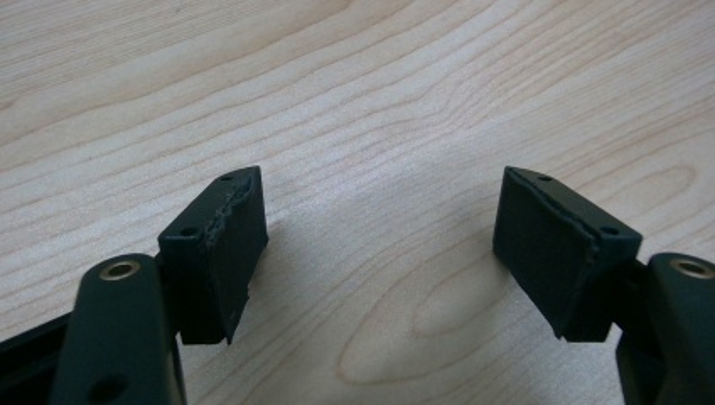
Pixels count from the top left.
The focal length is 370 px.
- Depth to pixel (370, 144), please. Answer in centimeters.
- Looks like 12.0 cm.
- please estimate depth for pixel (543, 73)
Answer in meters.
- Maybe 0.134 m.
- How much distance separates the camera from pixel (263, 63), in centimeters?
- Around 13.5 cm.
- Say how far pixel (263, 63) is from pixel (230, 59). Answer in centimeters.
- The distance is about 1.3 cm.
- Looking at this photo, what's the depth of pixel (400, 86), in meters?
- Estimated at 0.131 m.
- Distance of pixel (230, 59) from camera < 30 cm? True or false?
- True
